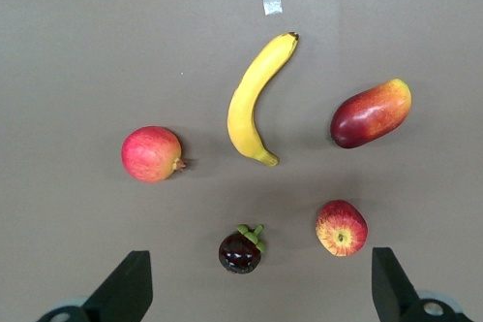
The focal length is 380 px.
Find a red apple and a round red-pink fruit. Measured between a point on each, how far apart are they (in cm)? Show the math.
Red apple: at (341, 227), depth ≈ 50.4 cm
Round red-pink fruit: at (152, 149), depth ≈ 49.9 cm
Offset across the image ≈ 27.3 cm
Depth offset = 50.4 - 49.9 = 0.5 cm
Total distance = √(offset across the image² + depth offset²) = √(27.3² + 0.5²) = 27.3 cm
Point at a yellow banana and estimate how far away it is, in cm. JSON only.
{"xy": [244, 136], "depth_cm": 52.3}
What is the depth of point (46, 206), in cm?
58.0
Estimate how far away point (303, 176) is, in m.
0.56
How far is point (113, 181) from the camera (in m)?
0.57
